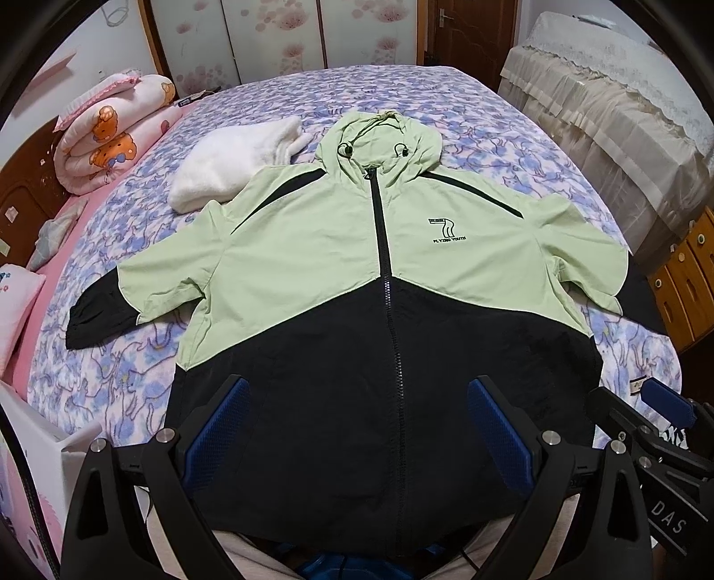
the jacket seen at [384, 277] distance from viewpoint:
14.1 inches
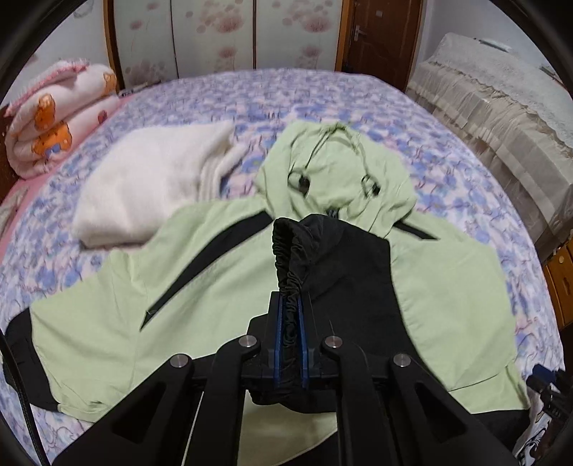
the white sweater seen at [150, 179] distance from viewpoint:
11.0 inches
